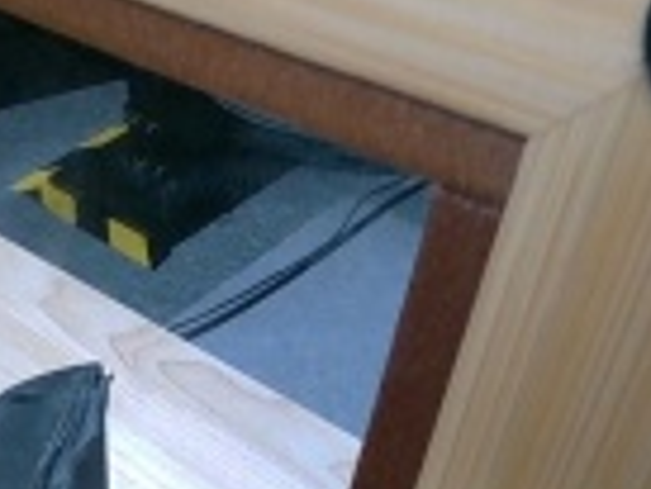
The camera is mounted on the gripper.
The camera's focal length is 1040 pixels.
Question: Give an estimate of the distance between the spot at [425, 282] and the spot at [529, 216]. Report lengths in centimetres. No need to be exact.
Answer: 1 cm

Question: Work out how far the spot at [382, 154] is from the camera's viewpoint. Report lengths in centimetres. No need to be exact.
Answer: 8 cm

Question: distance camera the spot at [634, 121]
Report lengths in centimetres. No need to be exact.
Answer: 6 cm

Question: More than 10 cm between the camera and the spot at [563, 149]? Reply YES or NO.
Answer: NO

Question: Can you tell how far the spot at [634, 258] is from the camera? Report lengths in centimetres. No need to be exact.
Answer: 7 cm

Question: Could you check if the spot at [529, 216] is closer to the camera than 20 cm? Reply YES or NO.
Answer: YES

